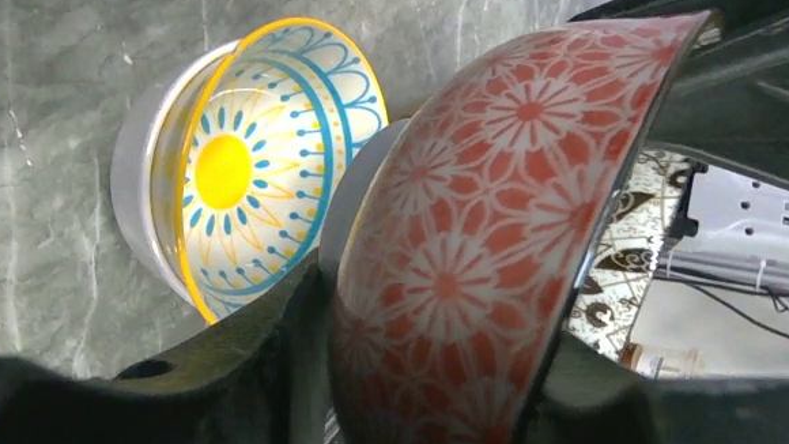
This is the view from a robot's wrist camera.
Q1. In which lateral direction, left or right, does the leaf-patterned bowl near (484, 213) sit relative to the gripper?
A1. right

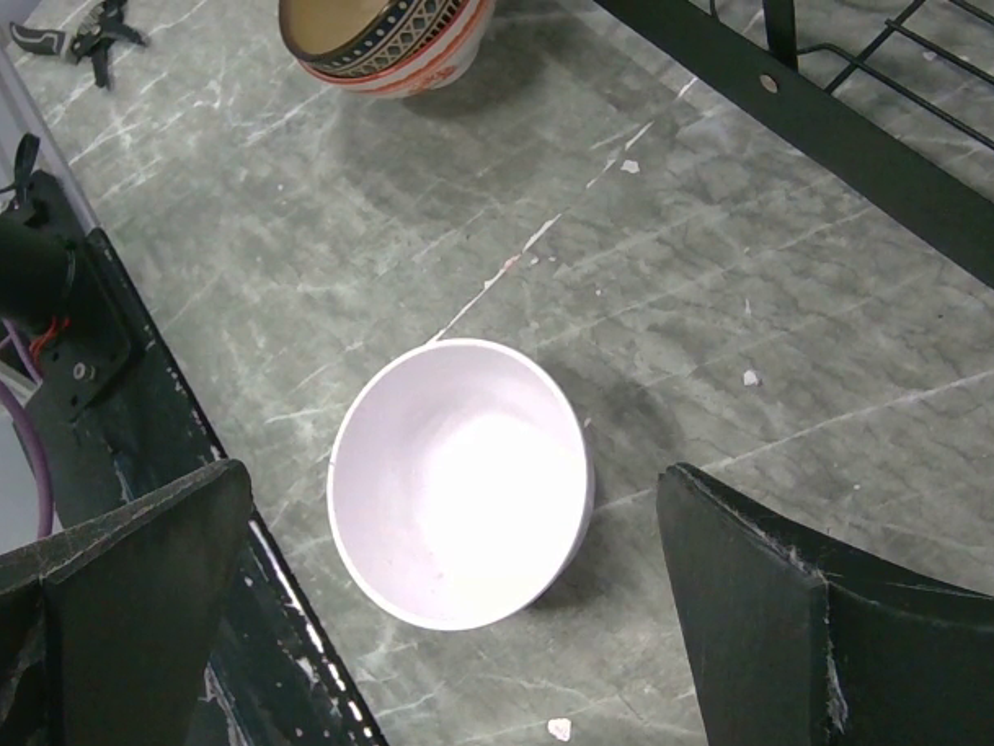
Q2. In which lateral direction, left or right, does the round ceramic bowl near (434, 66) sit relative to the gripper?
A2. left

